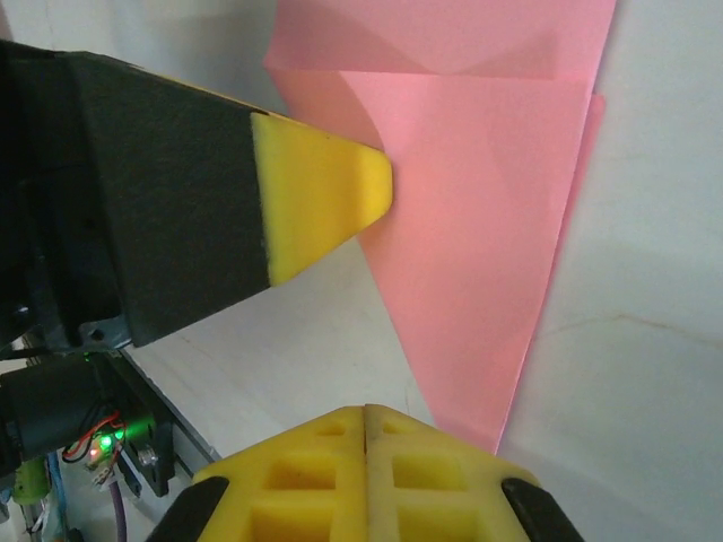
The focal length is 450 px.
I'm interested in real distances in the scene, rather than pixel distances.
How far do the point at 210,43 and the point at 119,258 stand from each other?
11.2cm

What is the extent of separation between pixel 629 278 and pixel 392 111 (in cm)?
6.6

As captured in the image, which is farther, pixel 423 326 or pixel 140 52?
pixel 140 52

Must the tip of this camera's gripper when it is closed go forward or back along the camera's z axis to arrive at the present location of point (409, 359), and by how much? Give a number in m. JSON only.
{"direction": "forward", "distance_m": 0.029}

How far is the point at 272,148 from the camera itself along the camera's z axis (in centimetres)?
8.5

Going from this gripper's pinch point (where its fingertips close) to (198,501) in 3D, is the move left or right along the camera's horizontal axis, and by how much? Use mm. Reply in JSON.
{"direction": "left", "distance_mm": 23}

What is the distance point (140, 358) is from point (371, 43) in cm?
25.8

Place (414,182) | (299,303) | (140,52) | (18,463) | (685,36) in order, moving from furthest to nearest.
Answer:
(18,463)
(140,52)
(299,303)
(414,182)
(685,36)

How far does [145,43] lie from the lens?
0.660ft

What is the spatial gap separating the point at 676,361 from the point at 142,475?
33.6cm

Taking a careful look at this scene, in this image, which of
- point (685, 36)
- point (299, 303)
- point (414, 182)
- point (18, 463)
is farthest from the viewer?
point (18, 463)

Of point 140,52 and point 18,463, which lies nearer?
point 140,52

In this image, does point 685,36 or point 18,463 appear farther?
point 18,463

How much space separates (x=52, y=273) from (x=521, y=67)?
0.346ft

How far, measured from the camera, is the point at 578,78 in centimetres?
8.0

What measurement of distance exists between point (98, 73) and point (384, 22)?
0.215ft

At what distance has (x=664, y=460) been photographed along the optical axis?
82 mm

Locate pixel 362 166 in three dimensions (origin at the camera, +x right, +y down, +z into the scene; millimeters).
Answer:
(1, -24, 103)

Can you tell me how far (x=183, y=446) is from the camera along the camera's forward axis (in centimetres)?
26.9

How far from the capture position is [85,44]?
256 mm

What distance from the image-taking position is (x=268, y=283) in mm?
93

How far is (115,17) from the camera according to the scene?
0.715 feet

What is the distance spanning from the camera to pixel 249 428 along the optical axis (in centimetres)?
20.0

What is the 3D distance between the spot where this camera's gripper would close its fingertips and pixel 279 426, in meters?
0.097

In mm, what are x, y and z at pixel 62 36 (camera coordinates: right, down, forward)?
(-190, -150, 281)

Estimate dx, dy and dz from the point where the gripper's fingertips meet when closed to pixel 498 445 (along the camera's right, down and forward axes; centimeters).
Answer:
(3.3, 0.9, 1.4)

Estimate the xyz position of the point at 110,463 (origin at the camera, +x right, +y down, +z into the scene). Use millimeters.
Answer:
(-180, 139, 318)
